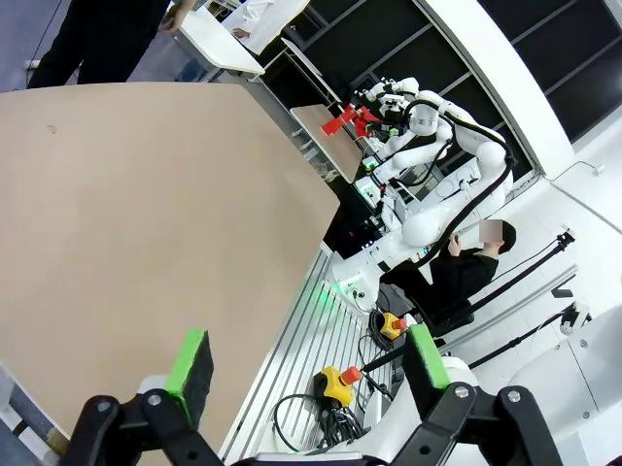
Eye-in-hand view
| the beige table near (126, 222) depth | 0.458 metres |
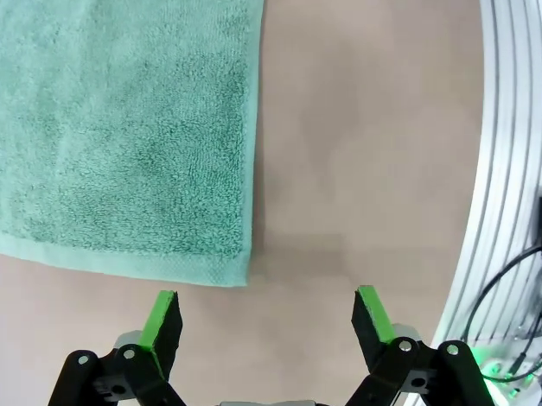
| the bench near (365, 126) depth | 0.169 metres |
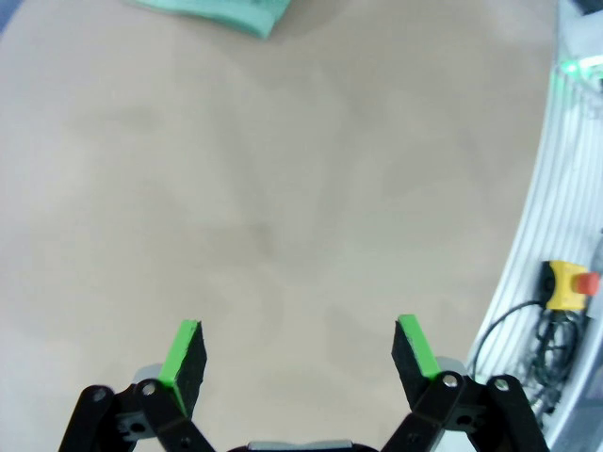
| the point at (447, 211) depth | 0.297 metres |
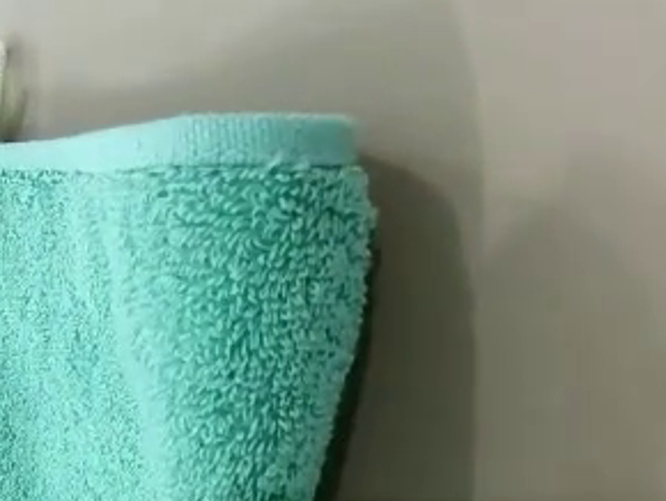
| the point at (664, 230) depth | 0.119 metres |
